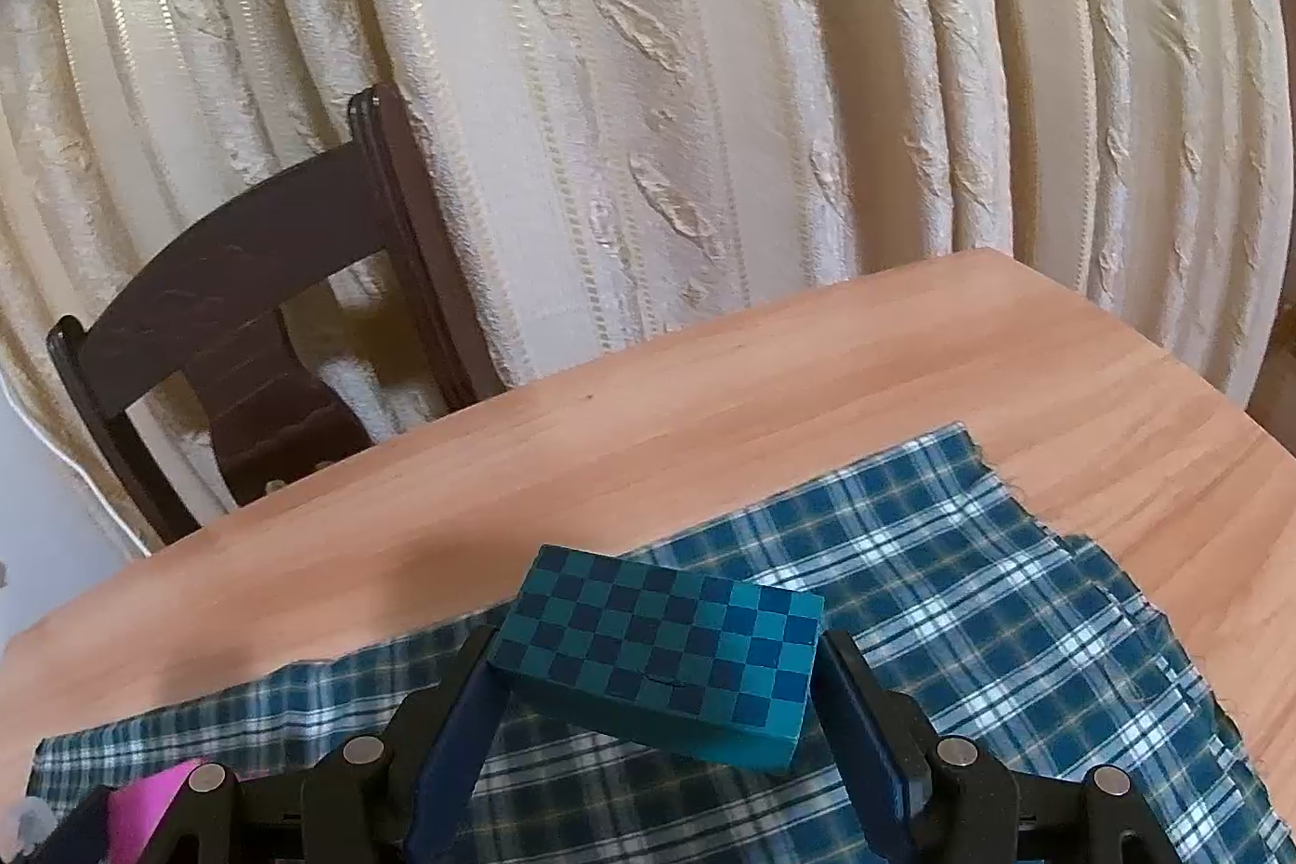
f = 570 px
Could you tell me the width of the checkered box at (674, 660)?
1.3 in
